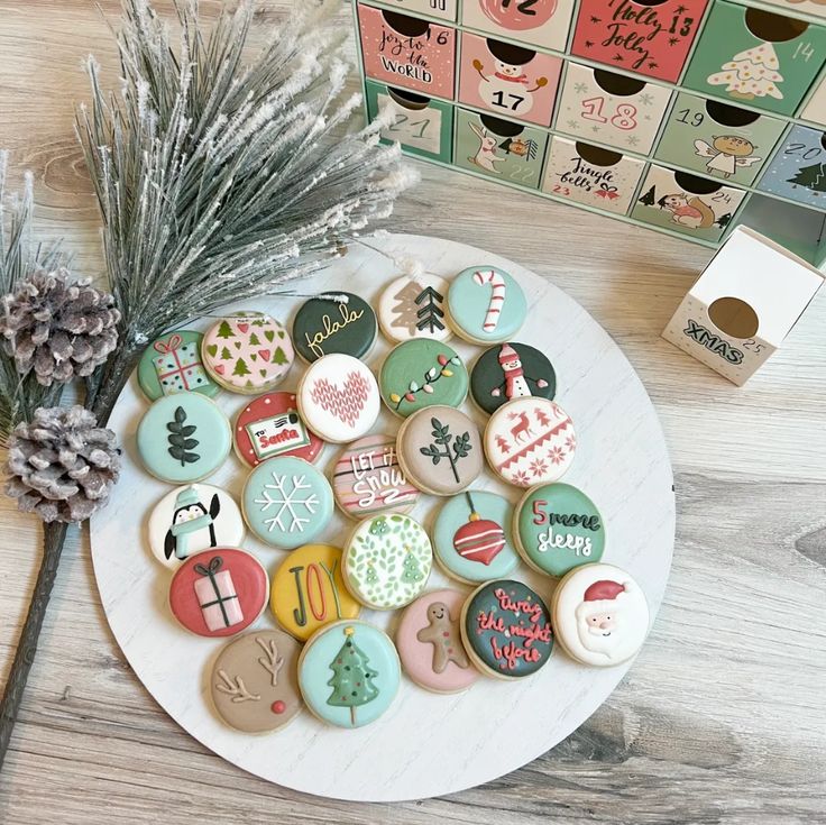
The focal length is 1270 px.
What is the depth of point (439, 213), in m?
0.678
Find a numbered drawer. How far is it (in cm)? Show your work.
Pixel: (718, 138)
Edge pixels: (663, 130), (773, 147)
Apparent size = sqrt((773 - 663)^2 + (147 - 130)^2) = 111 px
Real size: about 5.3 cm
Distance = focal length * real size / apparent size = 1270 * 5.3 / 111 = 60.6 cm
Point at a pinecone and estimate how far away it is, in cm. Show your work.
Pixel: (62, 464)
Edge pixels: (38, 514), (88, 410)
Apparent size = sqrt((88 - 38)^2 + (514 - 410)^2) = 115 px
Real size: about 5.2 cm
Distance = focal length * real size / apparent size = 1270 * 5.2 / 115 = 57.4 cm
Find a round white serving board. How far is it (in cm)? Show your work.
Pixel: (419, 714)
Edge pixels: (190, 732), (643, 391)
Apparent size = sqrt((643 - 190)^2 + (732 - 391)^2) = 567 px
Real size: about 26.6 cm
Distance = focal length * real size / apparent size = 1270 * 26.6 / 567 = 59.6 cm
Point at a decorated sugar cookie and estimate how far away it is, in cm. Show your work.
Pixel: (599, 615)
Edge pixels: (579, 567), (620, 662)
Apparent size = sqrt((620 - 579)^2 + (662 - 567)^2) = 103 px
Real size: about 4.8 cm
Distance = focal length * real size / apparent size = 1270 * 4.8 / 103 = 59.2 cm
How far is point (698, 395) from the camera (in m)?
0.644
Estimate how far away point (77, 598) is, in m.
0.606
